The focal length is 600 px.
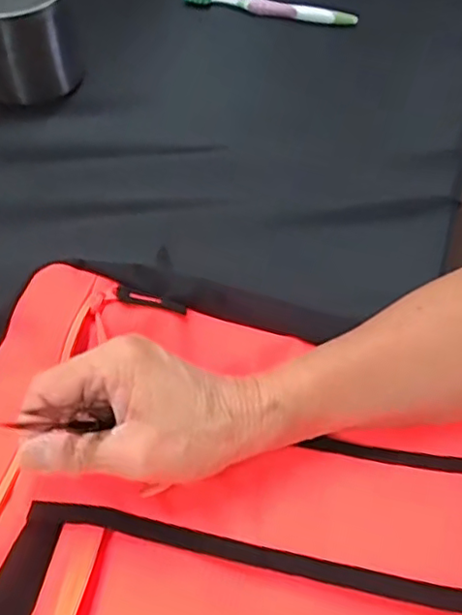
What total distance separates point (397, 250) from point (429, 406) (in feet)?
0.553

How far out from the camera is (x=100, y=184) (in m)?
0.488

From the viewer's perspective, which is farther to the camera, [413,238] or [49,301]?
[413,238]

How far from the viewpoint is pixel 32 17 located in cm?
50.2

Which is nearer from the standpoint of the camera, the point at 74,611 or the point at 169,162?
the point at 74,611

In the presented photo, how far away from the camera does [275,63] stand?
2.289 ft

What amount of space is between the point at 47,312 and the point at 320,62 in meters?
0.480

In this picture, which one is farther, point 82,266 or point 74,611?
point 82,266

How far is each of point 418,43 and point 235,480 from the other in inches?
21.01

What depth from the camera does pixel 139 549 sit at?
1.017 feet

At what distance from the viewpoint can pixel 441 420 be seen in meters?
0.346

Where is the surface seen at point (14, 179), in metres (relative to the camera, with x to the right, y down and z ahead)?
(-0.183, -0.108, 0.496)

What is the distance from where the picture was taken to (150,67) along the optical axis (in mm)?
713

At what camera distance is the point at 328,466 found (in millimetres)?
336

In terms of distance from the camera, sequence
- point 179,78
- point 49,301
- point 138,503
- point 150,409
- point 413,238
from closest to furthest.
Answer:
point 150,409, point 138,503, point 49,301, point 413,238, point 179,78

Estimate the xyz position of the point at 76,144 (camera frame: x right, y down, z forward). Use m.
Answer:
(-0.135, -0.142, 0.516)

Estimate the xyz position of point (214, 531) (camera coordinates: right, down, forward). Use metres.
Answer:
(-0.009, 0.116, 0.317)

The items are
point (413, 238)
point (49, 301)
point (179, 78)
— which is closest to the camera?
point (49, 301)

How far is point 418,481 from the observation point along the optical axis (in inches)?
13.06

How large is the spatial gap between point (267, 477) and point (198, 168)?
27.1 cm

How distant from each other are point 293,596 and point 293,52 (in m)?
0.576

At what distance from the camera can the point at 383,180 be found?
0.516 meters

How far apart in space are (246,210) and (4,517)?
270 millimetres
